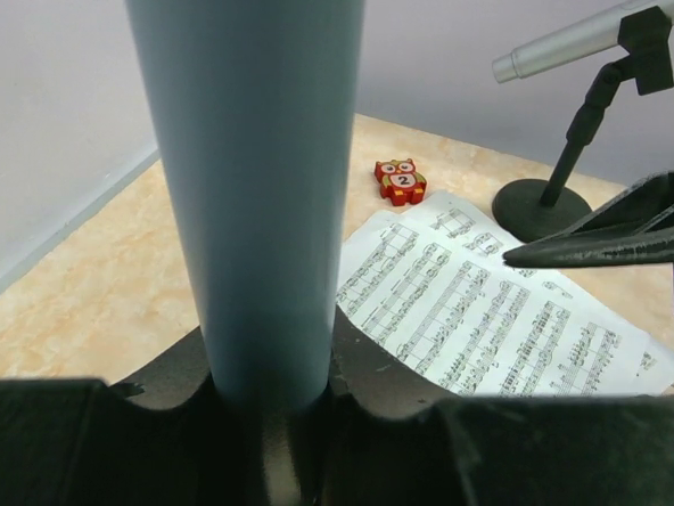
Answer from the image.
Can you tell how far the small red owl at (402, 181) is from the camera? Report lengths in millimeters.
About 605 mm.
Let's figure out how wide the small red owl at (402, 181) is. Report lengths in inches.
About 2.2 in.
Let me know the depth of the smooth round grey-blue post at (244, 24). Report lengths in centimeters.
About 4.1 cm.
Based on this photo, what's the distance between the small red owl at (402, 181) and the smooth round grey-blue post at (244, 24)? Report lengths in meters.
About 0.587 m.
